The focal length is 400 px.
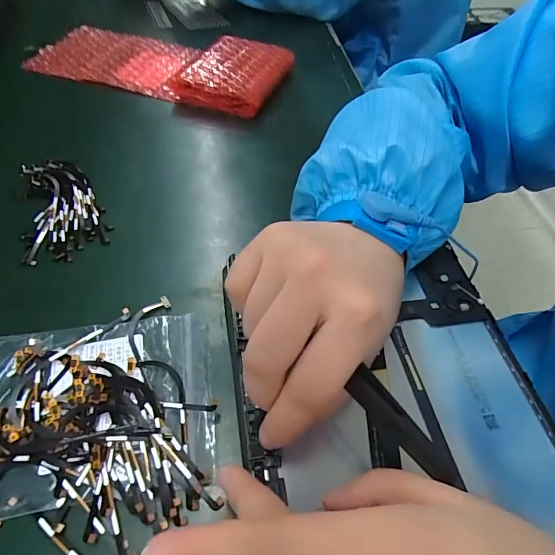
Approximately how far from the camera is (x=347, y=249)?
178 mm

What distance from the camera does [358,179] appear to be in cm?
22.0

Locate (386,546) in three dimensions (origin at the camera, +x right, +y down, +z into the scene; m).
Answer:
(0.031, 0.077, 0.115)

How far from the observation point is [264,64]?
1.425ft

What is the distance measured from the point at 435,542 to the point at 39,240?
295mm

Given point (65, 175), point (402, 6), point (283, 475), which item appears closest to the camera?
point (283, 475)

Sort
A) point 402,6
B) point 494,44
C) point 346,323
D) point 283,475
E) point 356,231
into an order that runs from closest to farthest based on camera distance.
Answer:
point 346,323 → point 283,475 → point 356,231 → point 494,44 → point 402,6

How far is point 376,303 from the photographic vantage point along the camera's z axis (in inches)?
6.14

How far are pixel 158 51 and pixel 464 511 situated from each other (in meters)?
0.532

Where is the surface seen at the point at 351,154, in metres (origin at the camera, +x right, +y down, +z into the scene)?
(0.040, -0.067, 0.218)

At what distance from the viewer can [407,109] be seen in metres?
0.245

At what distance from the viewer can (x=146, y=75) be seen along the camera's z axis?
442 mm

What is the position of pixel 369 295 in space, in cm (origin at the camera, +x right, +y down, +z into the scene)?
(3.6, 0.7, 15.7)

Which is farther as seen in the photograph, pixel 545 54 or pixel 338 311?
pixel 545 54

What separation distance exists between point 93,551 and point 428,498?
0.474ft

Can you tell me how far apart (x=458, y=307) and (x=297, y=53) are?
1.399ft

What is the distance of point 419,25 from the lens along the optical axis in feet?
2.223

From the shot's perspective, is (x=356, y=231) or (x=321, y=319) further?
(x=356, y=231)

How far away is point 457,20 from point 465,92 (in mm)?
546

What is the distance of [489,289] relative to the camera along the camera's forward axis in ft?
4.365

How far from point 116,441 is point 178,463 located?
0.034 m

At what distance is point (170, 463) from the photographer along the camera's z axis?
0.643ft

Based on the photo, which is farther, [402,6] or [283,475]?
[402,6]
